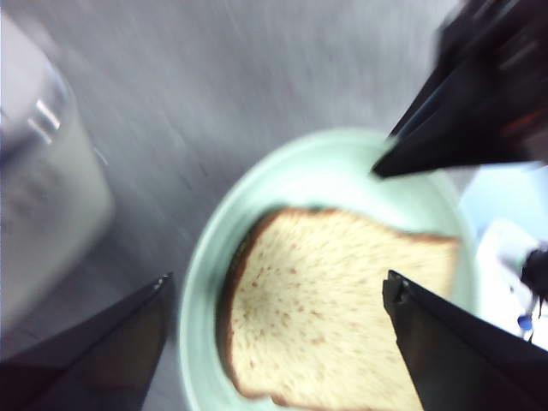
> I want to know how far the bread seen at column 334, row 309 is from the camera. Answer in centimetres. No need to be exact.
I'd estimate 22 cm.
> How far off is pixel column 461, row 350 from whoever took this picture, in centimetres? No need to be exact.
Close to 9 cm.
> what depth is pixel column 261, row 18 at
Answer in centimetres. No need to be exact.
Approximately 53 cm.
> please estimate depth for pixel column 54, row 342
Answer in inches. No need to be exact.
Roughly 3 in from the viewpoint.
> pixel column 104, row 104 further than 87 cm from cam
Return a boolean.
False
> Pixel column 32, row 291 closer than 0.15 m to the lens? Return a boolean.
False
